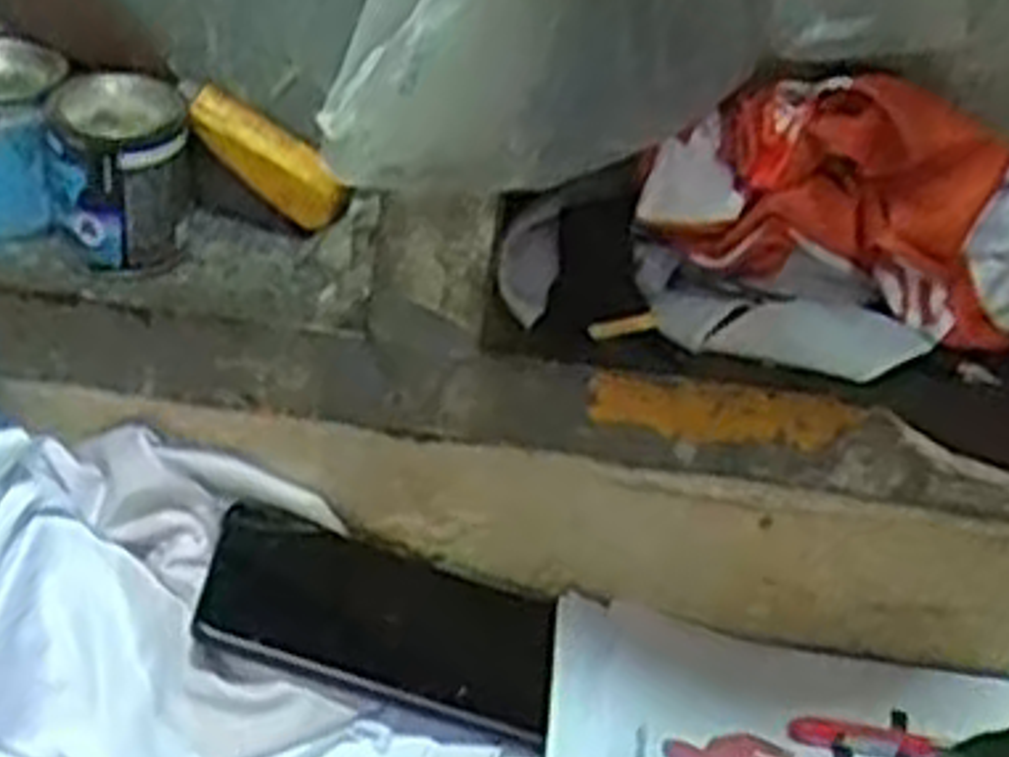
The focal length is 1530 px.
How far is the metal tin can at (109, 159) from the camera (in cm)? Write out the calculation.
Edge pixels: (117, 71), (117, 271)
Actual size ≈ 7.8 cm
Size in pixels = 271 - 71 = 200 px
Depth = focal length × actual size / size in pixels = 1530 × 7.8 / 200 = 59.7 cm
